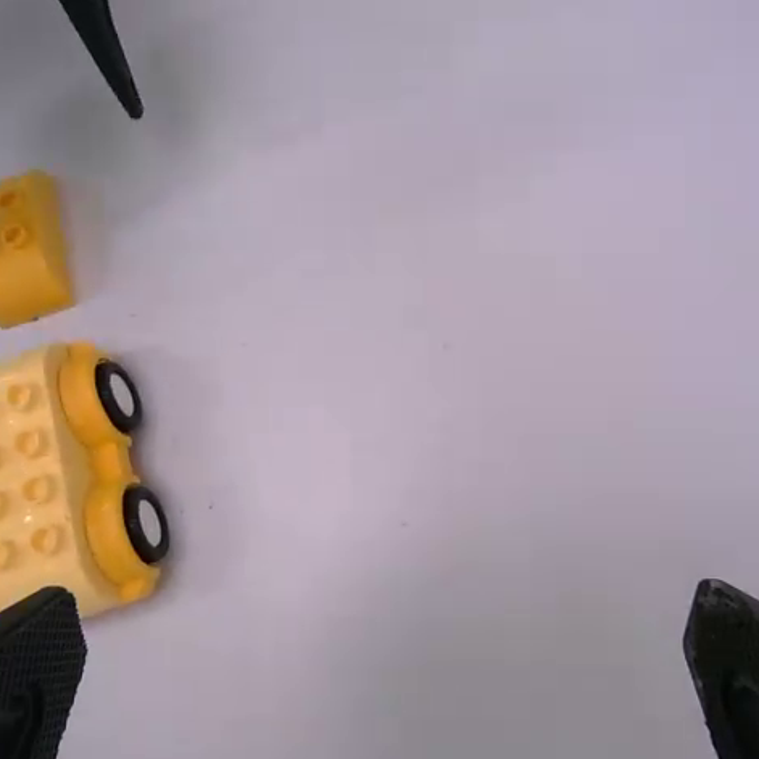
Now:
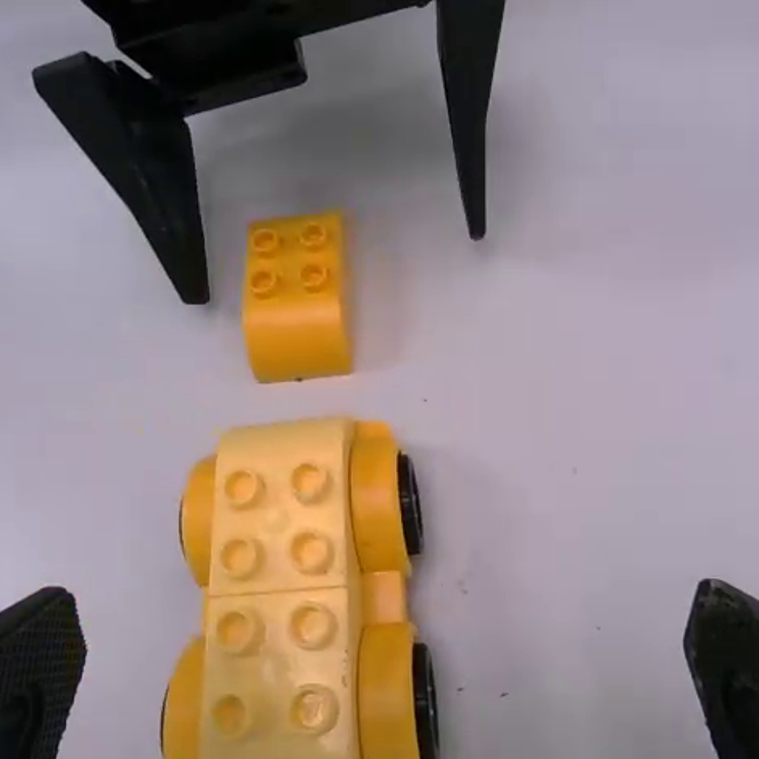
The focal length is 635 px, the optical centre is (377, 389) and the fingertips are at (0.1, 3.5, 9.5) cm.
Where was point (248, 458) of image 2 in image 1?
out of view
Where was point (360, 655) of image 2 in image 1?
[85, 501]
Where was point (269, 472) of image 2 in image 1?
out of view
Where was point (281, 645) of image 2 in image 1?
[19, 506]
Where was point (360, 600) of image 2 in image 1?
[86, 465]
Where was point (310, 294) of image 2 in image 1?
[16, 251]
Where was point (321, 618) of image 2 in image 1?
[45, 483]
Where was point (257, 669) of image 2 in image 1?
[6, 525]
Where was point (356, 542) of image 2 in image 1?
[73, 429]
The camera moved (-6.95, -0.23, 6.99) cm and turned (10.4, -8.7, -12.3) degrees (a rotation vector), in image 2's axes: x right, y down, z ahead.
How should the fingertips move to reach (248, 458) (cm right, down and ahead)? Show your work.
Match in image 1: out of view, so can't triangulate
Estimated depth ≈ 15.3 cm
Right of the camera = (x - centre x) * depth / focal length = (248 - 377) * 15.3 / 635 = -3.1 cm
Down from the camera = (y - centre y) * depth / focal length = (458 - 389) * 15.3 / 635 = 1.7 cm
From the fingertips = (right, down, depth) - fingertips = (-3.1, 1.7, 15.3) - (0.1, 3.5, 9.5) = (-3.2, -1.8, 5.8) cm
Would closing now pinch that exact spot? no
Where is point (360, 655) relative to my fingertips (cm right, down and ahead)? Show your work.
Match in image 1: (85, 501)
Lens distortion: small
Without the rotation = (85, 501) rotated by (-10.4, 8.7, 12.3) degrees = (157, 559)
Parallax in x = 157 - 360 = -203 px
Pixels from centre = 157 - 377 = -220 px
Depth = (focal length * move right - pixels from centre * move ahead) / parallax = (635 * (-6.95) - (-220) * 6.99) / (-203) = (-4413.25 - (-1537.8)) / (-203) = -2875.45 / (-203) = 14.2 cm
Right of the camera = (x - centre x) * depth / focal length = (360 - 377) * 14.2 / 635 = -0.4 cm
Down from the camera = (y - centre y) * depth / focal length = (655 - 389) * 14.2 / 635 = 5.9 cm
From the fingertips = (right, down, depth) - fingertips = (-0.4, 5.9, 14.2) - (0.1, 3.5, 9.5) = (-0.5, 2.4, 4.7) cm
Would closing now pinch that exact spot? no
